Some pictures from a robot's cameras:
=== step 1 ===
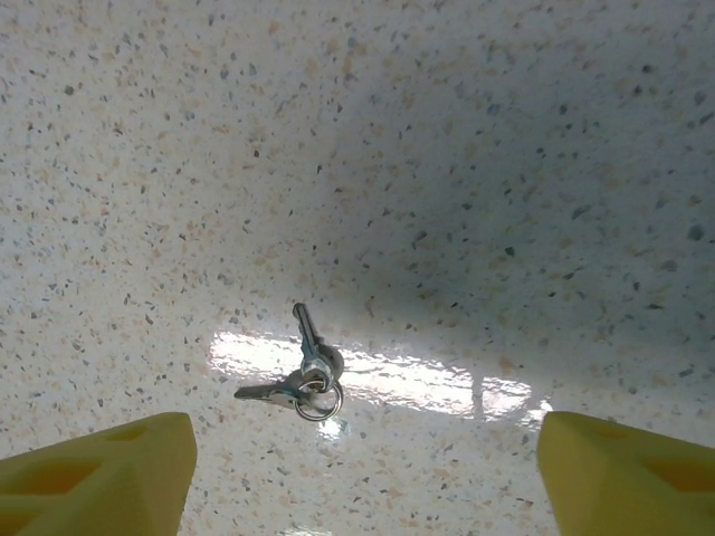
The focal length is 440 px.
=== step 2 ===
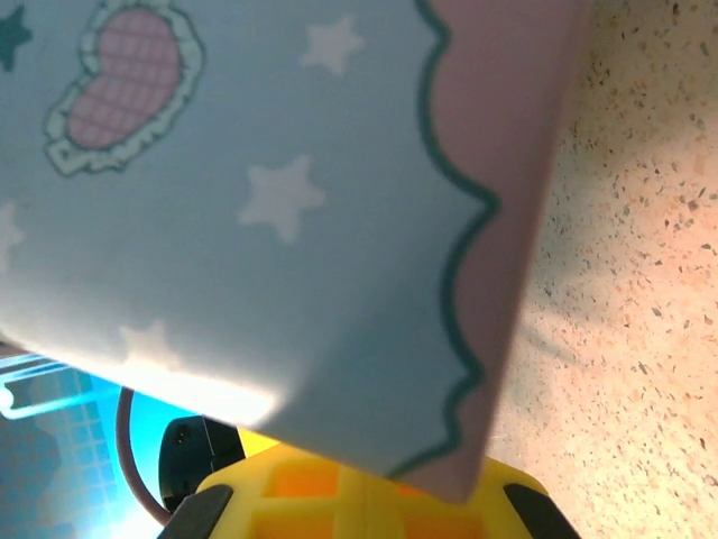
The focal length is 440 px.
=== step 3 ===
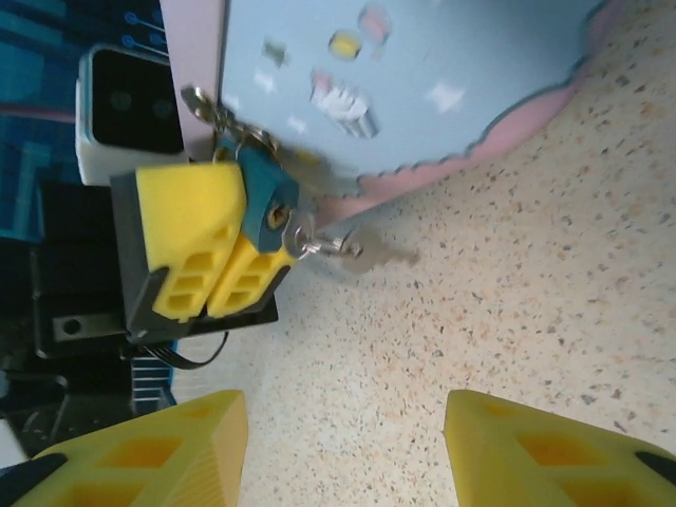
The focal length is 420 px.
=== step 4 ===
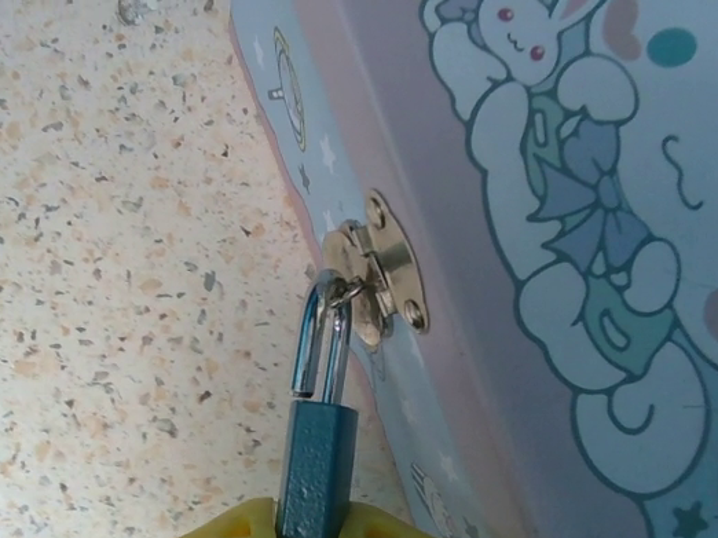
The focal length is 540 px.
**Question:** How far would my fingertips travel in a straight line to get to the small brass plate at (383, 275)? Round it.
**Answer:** 2 inches

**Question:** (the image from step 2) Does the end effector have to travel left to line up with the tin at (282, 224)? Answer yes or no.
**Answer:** Yes

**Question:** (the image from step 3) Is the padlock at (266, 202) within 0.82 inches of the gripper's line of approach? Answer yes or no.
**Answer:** No

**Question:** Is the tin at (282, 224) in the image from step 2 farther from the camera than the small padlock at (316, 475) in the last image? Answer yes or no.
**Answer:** No

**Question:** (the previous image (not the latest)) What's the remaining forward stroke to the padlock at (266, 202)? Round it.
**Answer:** 2 inches

